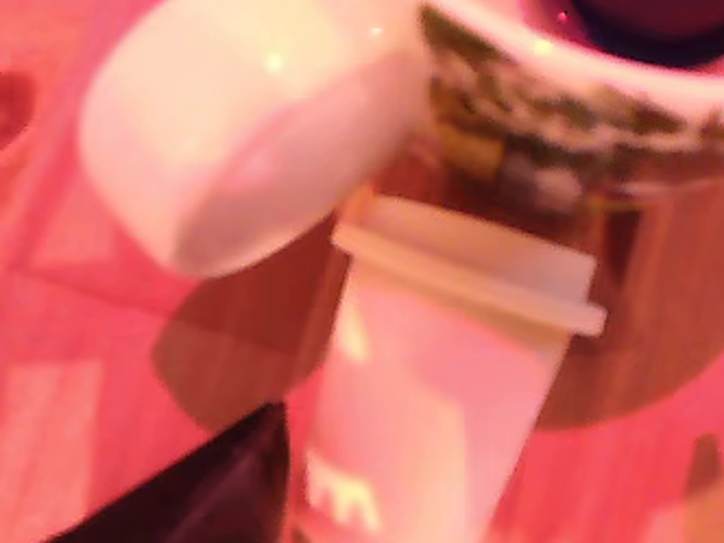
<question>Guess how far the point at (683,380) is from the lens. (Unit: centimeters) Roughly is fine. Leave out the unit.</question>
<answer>15</answer>
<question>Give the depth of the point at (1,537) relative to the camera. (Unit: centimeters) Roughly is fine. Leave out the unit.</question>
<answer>15</answer>
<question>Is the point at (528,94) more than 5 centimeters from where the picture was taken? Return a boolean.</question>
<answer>true</answer>
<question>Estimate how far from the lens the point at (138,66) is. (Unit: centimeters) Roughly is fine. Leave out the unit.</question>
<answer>8</answer>
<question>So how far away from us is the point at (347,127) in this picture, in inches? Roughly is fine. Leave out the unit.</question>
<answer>4</answer>
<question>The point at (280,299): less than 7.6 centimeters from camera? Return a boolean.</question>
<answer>false</answer>
